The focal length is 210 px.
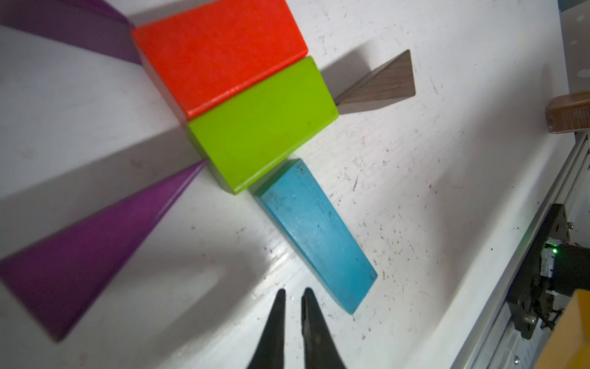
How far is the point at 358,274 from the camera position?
5.00 inches

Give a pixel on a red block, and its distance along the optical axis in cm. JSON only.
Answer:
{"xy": [221, 54], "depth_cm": 7.5}

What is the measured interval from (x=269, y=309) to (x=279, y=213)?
5.5cm

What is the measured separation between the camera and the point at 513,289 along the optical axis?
0.830 feet

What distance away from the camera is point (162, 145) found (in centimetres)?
9.2

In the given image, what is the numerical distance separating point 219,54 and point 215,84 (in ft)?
0.035

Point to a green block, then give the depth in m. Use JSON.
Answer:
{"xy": [262, 128], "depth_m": 0.082}

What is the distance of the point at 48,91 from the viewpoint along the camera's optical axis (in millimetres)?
75

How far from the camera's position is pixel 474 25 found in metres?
0.212

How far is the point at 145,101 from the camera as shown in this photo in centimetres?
8.8

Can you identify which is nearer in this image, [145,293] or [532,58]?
[145,293]

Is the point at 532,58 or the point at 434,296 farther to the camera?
the point at 532,58

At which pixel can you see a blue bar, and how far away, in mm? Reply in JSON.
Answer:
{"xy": [316, 233], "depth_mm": 114}

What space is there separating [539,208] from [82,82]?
1.640 feet

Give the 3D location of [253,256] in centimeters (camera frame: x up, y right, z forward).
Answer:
(-3.9, -2.2, 11.3)

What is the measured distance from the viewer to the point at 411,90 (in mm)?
124

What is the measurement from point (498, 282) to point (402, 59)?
28.9cm

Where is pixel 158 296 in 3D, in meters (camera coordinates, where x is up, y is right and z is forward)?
(-0.049, -0.060, 0.093)

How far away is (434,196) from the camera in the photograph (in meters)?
0.185

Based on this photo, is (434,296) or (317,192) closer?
(317,192)
